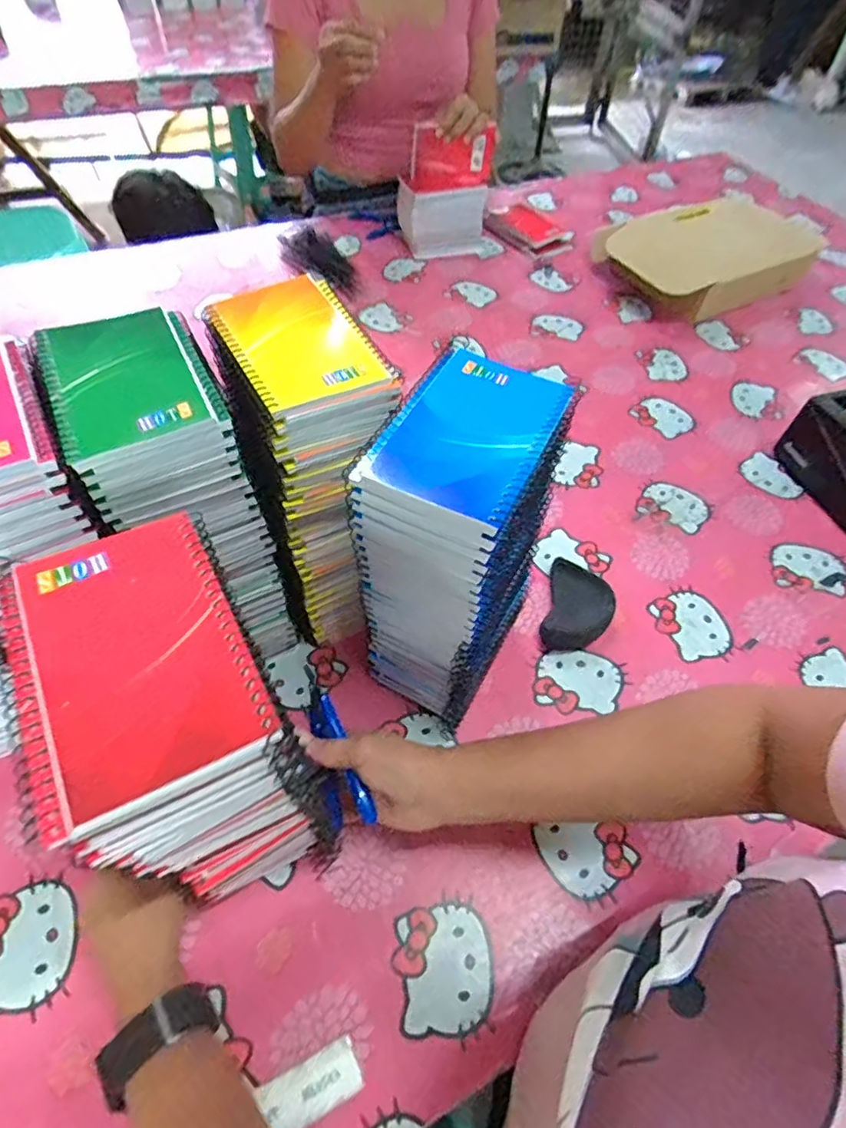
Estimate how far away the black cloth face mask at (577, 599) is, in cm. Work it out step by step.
Edges: (563, 558), (563, 652)
Physical size ~ 9.6 cm
Apparent size = 652 - 558 = 94 px
Focal length ~ 580 px
Distance from the camera = focal length * physical size / apparent size = 580 * 9.6 / 94 = 59.2 cm
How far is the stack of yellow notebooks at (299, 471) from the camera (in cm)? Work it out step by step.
Edges: (257, 289), (362, 630)
Physical size ~ 31.0 cm
Apparent size = sqrt((362 - 257)**2 + (630 - 289)**2) = 357 px
Distance from the camera = focal length * physical size / apparent size = 580 * 31.0 / 357 = 50.4 cm
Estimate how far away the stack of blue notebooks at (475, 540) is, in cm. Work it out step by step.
Edges: (487, 357), (400, 695)
Physical size ~ 27.4 cm
Apparent size = sqrt((487 - 400)**2 + (695 - 357)**2) = 349 px
Distance from the camera = focal length * physical size / apparent size = 580 * 27.4 / 349 = 45.5 cm
